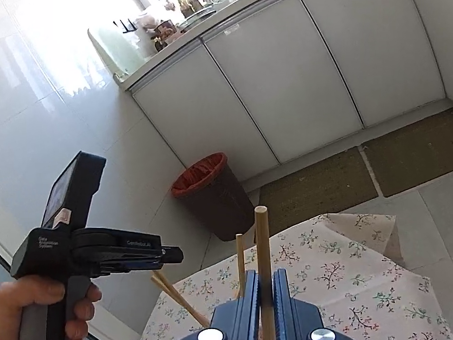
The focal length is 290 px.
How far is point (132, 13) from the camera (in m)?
1.283
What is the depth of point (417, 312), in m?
0.353
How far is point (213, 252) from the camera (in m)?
1.210
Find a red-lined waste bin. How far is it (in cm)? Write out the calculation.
Pixel: (206, 188)
Edges: (192, 213), (241, 186)
Span in pixels = sqrt((241 - 192)^2 + (213 - 186)^2) = 56 px
Physical span: about 22.1 cm
Distance from the camera = focal length * physical span / span in pixels = 290 * 22.1 / 56 = 114.4 cm
